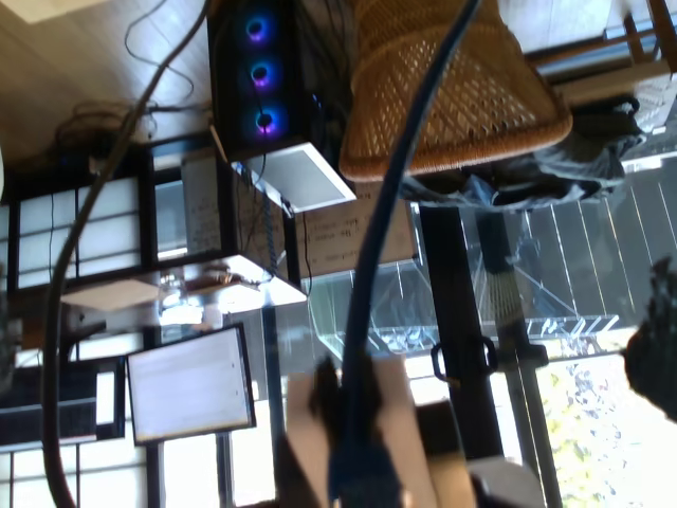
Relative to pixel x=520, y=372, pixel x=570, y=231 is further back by 43 cm.
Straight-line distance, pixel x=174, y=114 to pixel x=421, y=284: 119 cm.
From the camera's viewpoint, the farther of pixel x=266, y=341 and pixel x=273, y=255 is pixel x=266, y=341.
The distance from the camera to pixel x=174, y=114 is 246 cm.
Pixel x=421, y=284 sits 267 cm from the camera.
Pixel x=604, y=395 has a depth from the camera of 277 cm.
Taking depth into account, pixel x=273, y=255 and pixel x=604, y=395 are 156 cm apart.
